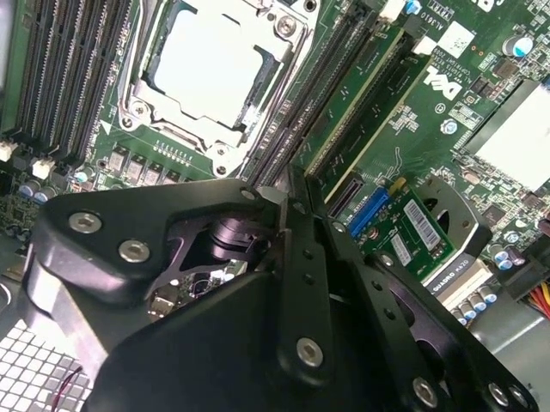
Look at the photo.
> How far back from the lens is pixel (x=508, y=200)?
About 19.8 cm from the camera.
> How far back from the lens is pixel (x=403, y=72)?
About 14.9 cm from the camera.
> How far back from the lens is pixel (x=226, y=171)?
About 19.4 cm from the camera.
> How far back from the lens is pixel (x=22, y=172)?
About 20.2 cm from the camera.
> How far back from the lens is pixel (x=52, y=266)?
About 6.9 cm from the camera.
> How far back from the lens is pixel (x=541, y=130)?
About 16.8 cm from the camera.
